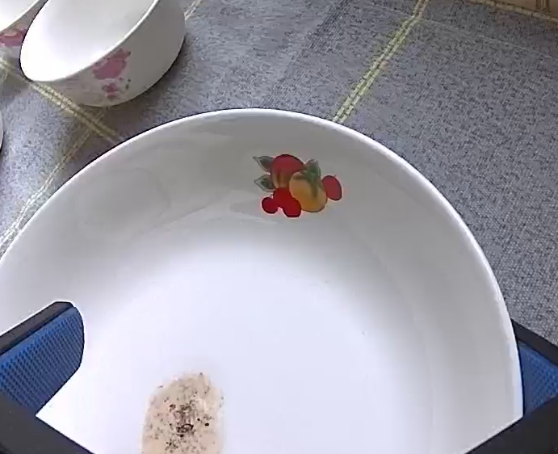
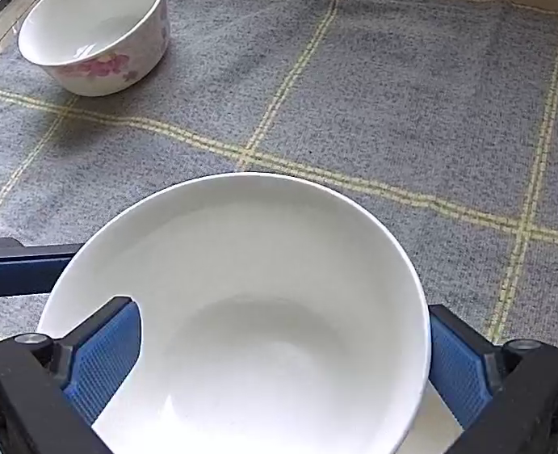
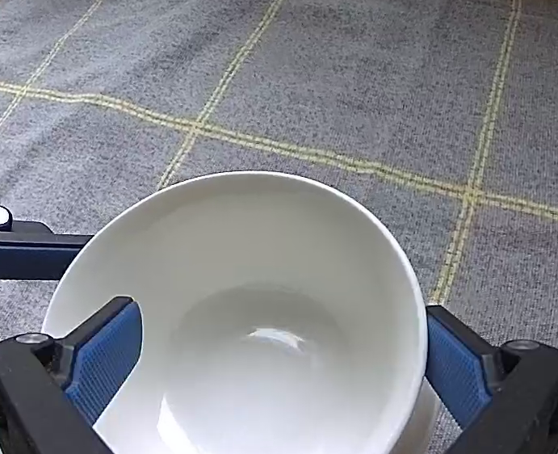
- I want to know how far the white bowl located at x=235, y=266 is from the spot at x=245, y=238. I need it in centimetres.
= 1
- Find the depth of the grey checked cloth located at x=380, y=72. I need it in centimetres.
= 33
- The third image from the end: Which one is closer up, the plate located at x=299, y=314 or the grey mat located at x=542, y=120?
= plate
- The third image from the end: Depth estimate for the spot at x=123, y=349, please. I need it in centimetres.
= 17
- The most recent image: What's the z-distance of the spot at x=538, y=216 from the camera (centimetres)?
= 27
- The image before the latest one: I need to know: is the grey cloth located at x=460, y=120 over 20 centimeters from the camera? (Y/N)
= Y
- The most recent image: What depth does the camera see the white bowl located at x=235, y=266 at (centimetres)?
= 17
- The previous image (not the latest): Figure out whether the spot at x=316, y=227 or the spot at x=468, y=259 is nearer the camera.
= spot at x=316, y=227
